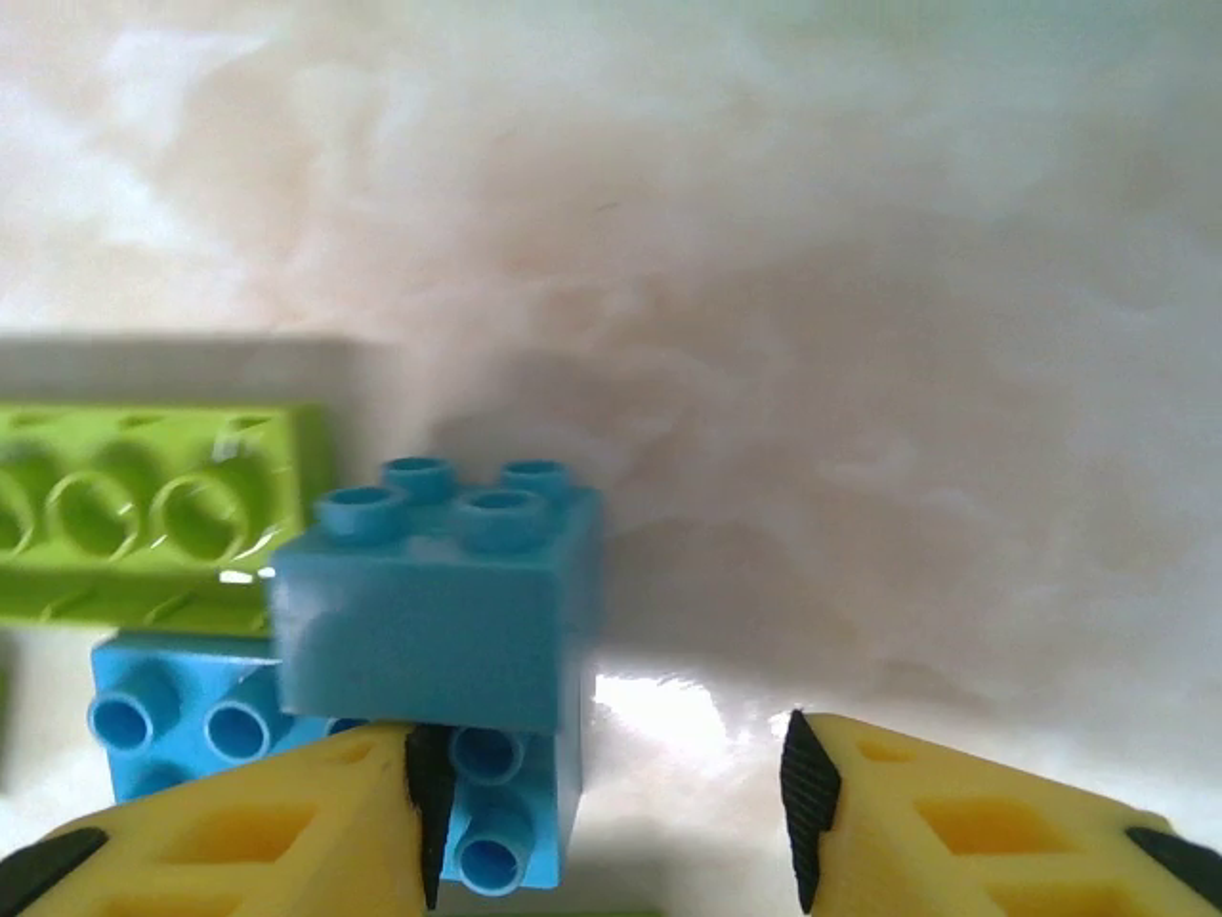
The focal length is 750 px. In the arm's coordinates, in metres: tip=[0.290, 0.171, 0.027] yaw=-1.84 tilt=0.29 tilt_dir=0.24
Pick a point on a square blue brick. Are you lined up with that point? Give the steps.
Square blue brick: at (449, 593)
Where the gripper would land: (633, 678)
Gap right in the image ≈ -0.016 m
Gap up in the image ≈ 0.025 m
Image right, in the arm's axes = (cos(yaw), sin(yaw)) = (cos(-1.84), sin(-1.84)) = (-0.266, -0.964)
Image up, in the arm's axes = (-sin(yaw), cos(yaw)) = (0.964, -0.266)
Move = gap right · image right + gap up · image up = -0.016 · (-0.266, -0.964) + 0.025 · (0.964, -0.266) = (0.028, 0.009) m
Goal = tip + move = (0.290, 0.171) + (0.028, 0.009) = (0.318, 0.180) m
Length of the move = √(0.028² + 0.009²) = 0.029 m
Lined up (within 0.02 m)? 0.029 ≥ 0.02, so no
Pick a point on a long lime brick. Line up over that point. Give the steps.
Long lime brick: at (144, 516)
Where the gripper would land: (633, 678)
Gap right in the image ≈ -0.067 m
Gap up in the image ≈ 0.026 m
Image right, in the arm's axes = (cos(yaw), sin(yaw)) = (cos(-1.84), sin(-1.84)) = (-0.266, -0.964)
Image up, in the arm's axes = (-sin(yaw), cos(yaw)) = (0.964, -0.266)
Move = gap right · image right + gap up · image up = -0.067 · (-0.266, -0.964) + 0.026 · (0.964, -0.266) = (0.043, 0.058) m
Goal = tip + move = (0.290, 0.171) + (0.043, 0.058) = (0.333, 0.229) m
Length of the move = √(0.043² + 0.058²) = 0.072 m
Lined up already (within 0.02 m)? 0.072 ≥ 0.02, so no
